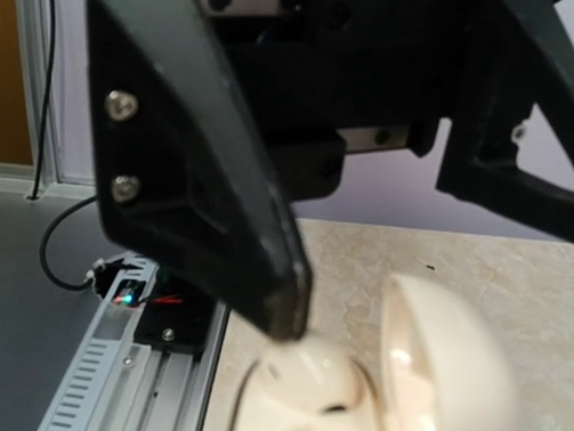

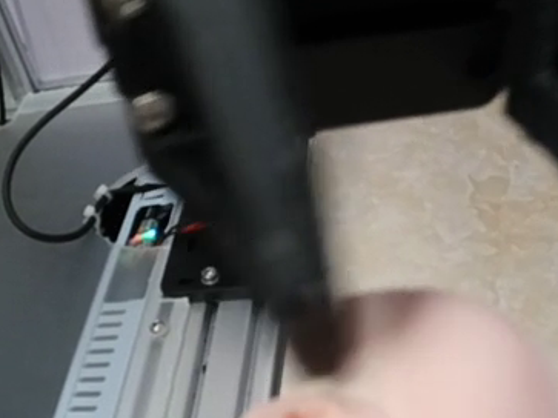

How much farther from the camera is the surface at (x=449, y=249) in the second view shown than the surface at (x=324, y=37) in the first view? 347 mm
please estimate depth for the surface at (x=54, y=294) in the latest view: 529 mm
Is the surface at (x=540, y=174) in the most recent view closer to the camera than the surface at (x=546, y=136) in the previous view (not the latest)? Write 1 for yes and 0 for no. 1
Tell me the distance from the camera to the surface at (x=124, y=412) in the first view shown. 471 mm
